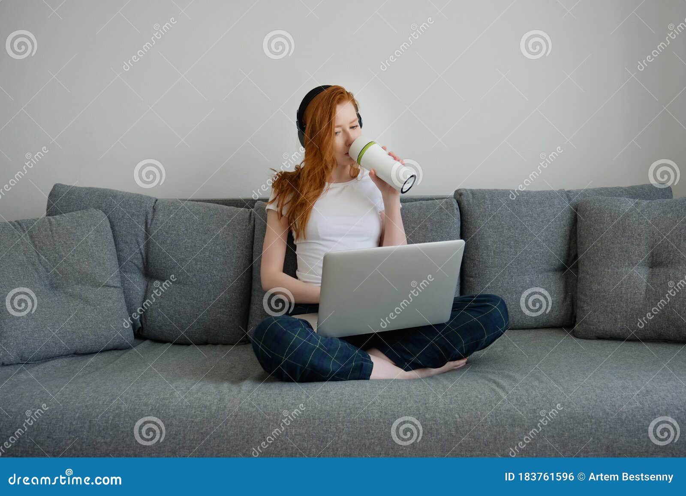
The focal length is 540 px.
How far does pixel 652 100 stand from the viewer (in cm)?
226

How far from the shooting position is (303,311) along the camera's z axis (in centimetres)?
165

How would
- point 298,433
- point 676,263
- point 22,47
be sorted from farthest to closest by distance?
1. point 22,47
2. point 676,263
3. point 298,433

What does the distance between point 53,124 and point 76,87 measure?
0.60 feet

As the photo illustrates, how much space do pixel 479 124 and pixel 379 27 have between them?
22.9 inches

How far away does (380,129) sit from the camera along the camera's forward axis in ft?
7.41

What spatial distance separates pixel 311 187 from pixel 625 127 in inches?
56.8

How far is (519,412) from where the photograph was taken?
121cm

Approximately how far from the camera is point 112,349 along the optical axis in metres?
1.73

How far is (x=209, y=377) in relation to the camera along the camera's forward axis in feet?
4.67

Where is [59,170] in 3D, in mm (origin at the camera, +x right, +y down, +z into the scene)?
(-1185, -323, 2248)

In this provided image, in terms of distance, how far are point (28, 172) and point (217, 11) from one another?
3.40 feet

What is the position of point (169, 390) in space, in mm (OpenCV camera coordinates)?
(-420, 346, 1304)

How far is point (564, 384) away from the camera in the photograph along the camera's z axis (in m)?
1.28

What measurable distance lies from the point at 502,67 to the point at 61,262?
1828mm

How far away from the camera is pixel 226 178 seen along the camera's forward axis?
7.42 feet

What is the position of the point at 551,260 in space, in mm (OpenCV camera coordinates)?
(723, 45, 1861)

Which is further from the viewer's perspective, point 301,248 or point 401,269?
point 301,248

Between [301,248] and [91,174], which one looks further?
[91,174]

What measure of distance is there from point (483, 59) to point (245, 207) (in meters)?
1.16

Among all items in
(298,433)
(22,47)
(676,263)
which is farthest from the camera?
(22,47)

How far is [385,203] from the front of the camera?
1.67 m
